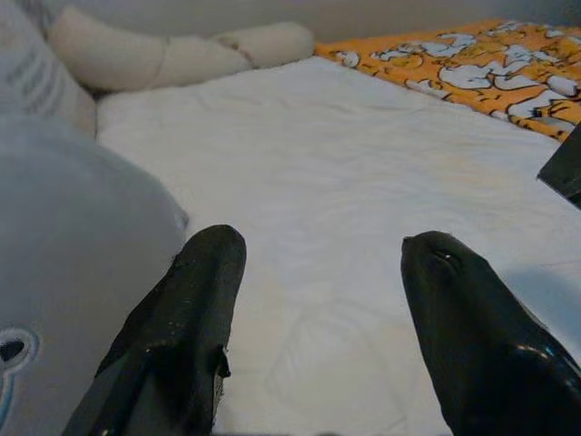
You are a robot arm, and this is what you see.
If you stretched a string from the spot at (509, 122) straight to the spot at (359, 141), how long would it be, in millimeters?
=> 295
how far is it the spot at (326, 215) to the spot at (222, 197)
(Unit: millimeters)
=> 153
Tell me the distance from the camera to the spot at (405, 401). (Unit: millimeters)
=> 276
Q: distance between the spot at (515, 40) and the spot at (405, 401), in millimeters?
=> 1314
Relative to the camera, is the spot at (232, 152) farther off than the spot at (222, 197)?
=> yes
